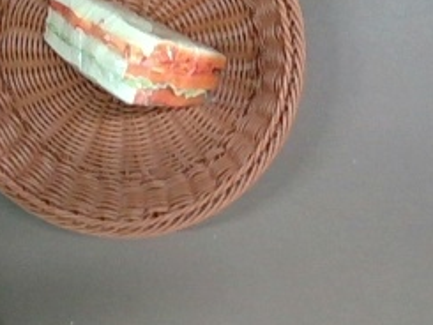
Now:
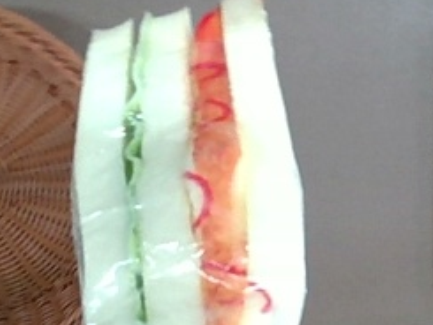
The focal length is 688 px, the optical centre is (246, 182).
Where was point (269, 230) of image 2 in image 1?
moved
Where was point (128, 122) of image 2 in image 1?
out of view
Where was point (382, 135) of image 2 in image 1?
out of view
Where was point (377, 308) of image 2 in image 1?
out of view
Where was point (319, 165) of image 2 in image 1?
out of view
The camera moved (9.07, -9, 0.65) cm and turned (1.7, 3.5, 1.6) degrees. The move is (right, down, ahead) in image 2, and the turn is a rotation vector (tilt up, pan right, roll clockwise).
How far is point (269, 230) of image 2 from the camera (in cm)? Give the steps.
In image 1: it moved, so can't triangulate
Depth by eye ≈ 13.4 cm
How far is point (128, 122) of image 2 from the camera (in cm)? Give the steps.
In image 1: out of view, so can't triangulate
Depth by eye ≈ 14.6 cm
